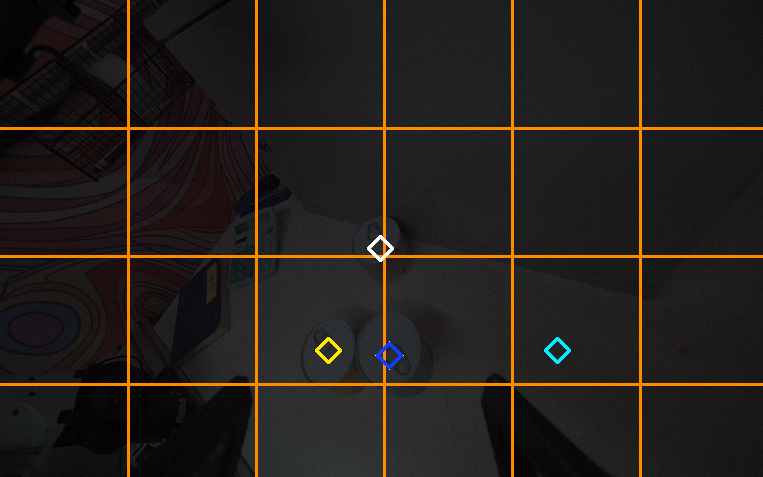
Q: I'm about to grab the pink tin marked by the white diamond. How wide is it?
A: 68 mm
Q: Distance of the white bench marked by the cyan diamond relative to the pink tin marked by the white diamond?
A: 224 mm
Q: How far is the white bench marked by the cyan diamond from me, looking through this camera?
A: 276 mm
